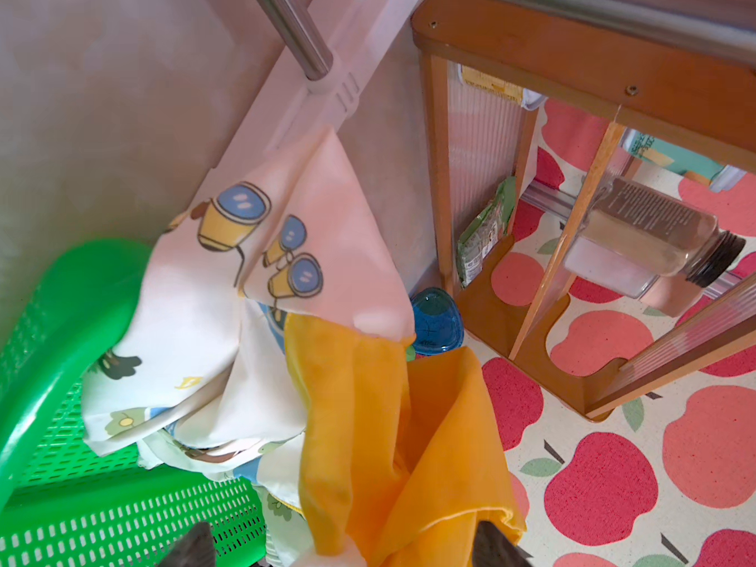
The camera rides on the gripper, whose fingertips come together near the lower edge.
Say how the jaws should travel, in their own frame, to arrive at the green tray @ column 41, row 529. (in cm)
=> 21.1 cm to the left, 14.7 cm down and 11.0 cm forward.
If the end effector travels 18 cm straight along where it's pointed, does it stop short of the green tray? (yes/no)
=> No.
